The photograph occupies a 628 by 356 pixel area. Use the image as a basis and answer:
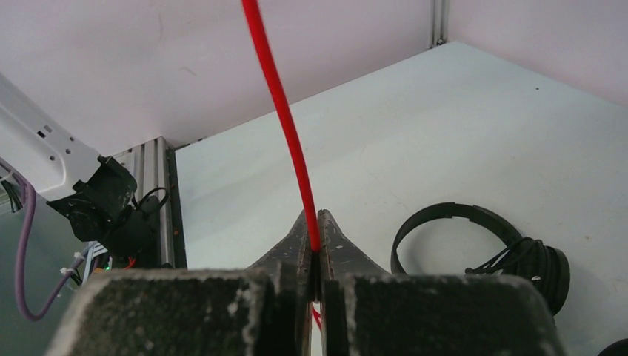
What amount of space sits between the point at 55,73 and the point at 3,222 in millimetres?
311

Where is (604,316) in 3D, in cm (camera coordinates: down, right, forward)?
(13.2, 27.6, 30.3)

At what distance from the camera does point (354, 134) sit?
1.923 feet

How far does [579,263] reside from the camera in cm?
34.1

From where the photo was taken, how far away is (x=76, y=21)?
551mm

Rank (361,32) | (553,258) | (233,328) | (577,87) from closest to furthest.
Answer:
(233,328) < (553,258) < (577,87) < (361,32)

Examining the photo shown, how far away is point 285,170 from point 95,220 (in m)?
0.282

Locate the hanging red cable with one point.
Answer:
(285,126)

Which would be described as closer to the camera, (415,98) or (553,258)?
(553,258)

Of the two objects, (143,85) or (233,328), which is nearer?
(233,328)

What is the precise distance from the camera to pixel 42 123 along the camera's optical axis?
0.344m

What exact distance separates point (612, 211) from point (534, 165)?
0.102 metres

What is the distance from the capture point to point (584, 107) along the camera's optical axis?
51.4 cm

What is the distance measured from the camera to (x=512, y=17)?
0.617m

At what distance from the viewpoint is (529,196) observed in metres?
0.414

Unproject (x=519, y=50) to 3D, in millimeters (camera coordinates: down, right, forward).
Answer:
(-255, 406, 631)

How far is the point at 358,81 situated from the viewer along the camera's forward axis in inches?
28.39

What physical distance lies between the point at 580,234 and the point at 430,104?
0.329 metres
